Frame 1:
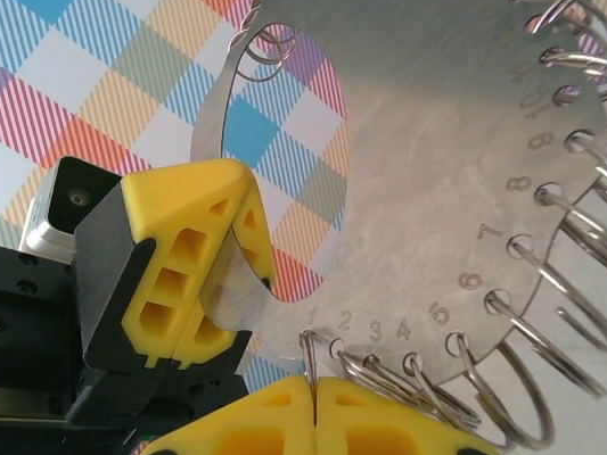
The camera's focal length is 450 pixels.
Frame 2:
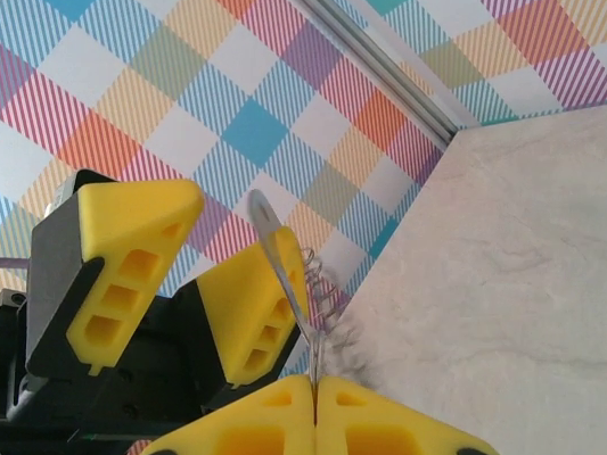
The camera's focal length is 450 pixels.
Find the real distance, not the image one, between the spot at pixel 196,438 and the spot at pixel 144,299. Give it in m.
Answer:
0.079
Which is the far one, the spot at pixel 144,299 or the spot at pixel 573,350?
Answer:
spot at pixel 573,350
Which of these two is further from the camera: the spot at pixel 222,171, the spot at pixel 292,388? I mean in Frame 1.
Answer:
spot at pixel 222,171
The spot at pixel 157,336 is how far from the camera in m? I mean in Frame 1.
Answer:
0.129
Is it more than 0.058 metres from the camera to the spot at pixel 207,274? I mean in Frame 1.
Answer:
yes
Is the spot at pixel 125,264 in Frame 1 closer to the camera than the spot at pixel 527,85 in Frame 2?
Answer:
yes
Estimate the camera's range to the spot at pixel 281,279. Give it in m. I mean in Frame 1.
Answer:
0.780
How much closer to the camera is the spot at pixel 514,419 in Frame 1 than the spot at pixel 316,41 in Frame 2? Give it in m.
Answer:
0.377
